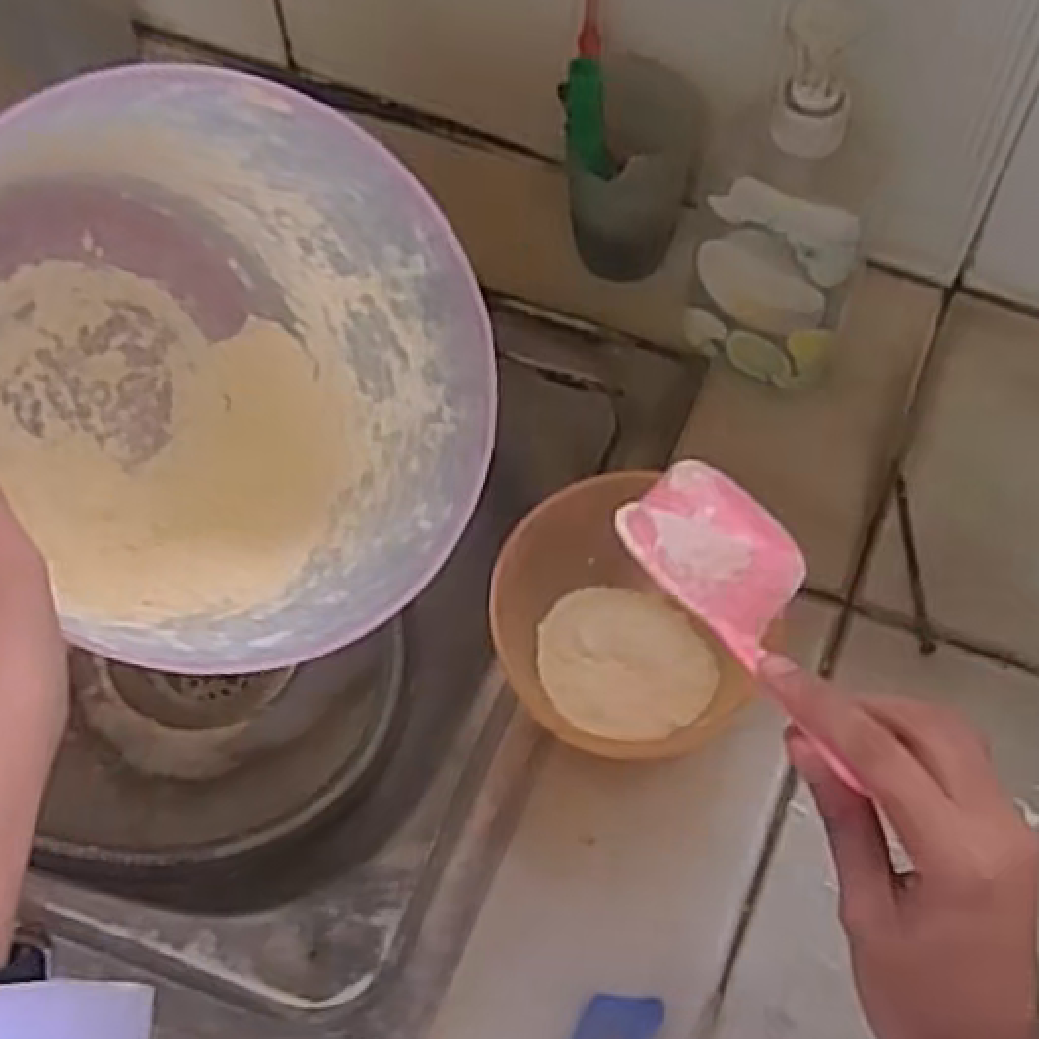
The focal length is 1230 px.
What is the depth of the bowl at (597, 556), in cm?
54.2
